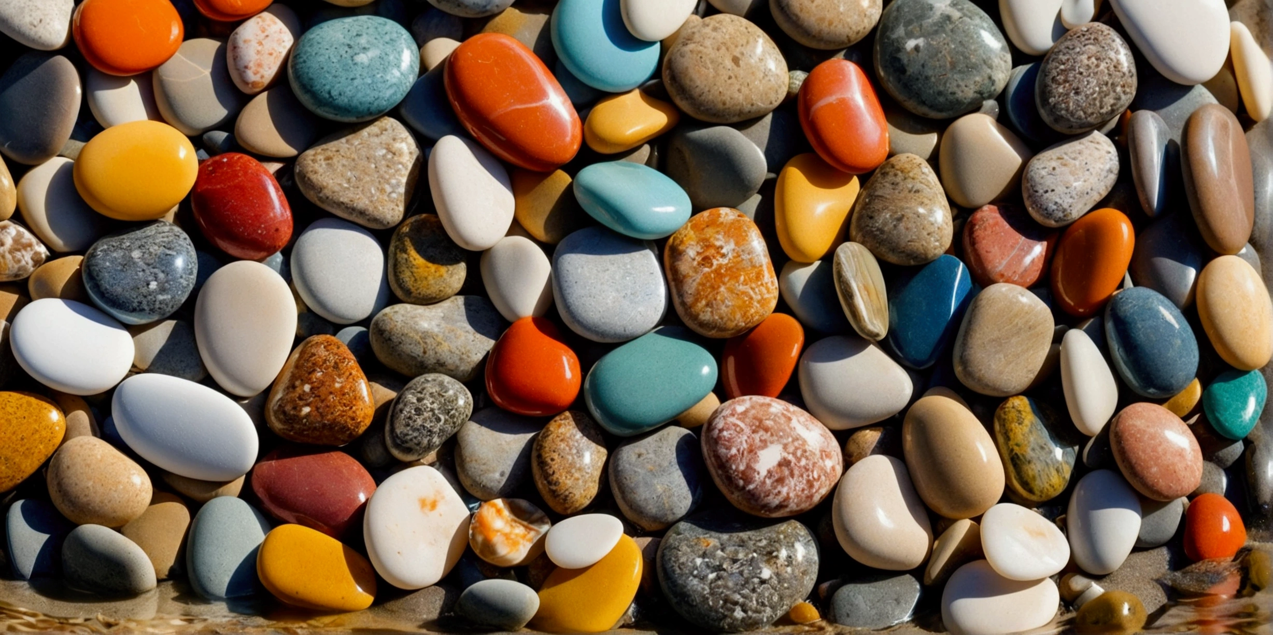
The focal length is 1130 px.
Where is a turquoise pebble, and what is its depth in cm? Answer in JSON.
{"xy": [648, 382], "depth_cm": 30.2}
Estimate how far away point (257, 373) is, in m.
0.303
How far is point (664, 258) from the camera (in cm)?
31.4
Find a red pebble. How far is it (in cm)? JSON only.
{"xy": [512, 102], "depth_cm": 30.1}
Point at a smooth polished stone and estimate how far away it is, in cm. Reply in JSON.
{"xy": [771, 457], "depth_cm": 29.6}
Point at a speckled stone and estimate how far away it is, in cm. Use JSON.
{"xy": [437, 337], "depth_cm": 30.7}
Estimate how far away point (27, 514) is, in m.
0.306
